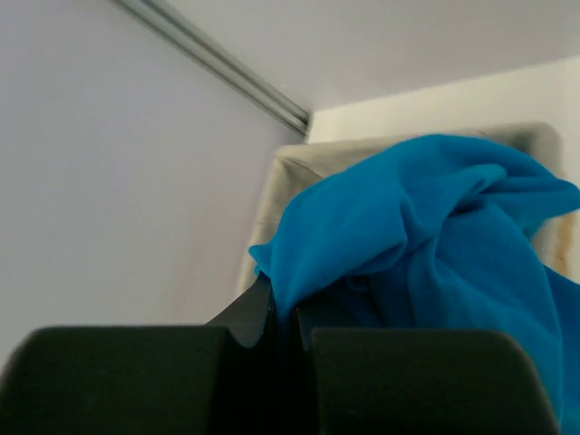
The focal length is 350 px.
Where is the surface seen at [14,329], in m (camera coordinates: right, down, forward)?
(-0.292, 0.115, 0.370)

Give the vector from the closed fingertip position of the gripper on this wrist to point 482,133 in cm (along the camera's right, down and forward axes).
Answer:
(14.6, -8.5, 11.4)

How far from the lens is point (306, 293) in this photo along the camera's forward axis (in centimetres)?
9.9

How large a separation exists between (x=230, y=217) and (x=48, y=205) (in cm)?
24.9

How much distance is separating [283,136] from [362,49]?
22.4cm

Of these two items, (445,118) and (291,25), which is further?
(445,118)

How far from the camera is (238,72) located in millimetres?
545

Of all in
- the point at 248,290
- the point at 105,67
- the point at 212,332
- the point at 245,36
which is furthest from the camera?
the point at 245,36

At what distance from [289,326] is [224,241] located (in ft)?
1.584

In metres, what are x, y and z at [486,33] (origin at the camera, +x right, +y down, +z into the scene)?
(0.217, -0.209, 0.390)

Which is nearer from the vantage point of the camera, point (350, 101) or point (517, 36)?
point (517, 36)

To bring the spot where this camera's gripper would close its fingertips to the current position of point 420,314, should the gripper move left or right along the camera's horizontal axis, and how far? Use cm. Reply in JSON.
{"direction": "right", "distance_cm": 4.3}

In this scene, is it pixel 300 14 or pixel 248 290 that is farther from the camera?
pixel 300 14

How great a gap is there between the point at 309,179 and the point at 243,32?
0.233m

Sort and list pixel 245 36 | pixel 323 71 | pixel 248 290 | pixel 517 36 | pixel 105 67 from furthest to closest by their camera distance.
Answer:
pixel 323 71 → pixel 245 36 → pixel 105 67 → pixel 517 36 → pixel 248 290

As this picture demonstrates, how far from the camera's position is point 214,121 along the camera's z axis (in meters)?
0.534

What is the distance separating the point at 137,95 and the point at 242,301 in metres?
0.437

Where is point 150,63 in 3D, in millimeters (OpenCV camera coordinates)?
(-184, -205, 459)

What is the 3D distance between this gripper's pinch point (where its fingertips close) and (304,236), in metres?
0.038

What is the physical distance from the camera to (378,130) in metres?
0.549

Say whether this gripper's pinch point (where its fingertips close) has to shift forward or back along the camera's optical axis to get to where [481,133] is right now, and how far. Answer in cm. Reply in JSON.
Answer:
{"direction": "forward", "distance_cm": 11.5}

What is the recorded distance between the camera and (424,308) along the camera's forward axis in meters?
0.112

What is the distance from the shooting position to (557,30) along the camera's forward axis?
36.6 centimetres

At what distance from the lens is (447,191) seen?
0.412 feet

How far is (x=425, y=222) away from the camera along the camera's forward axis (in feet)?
0.387

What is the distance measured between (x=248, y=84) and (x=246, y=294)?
0.522m

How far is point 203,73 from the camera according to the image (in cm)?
51.5
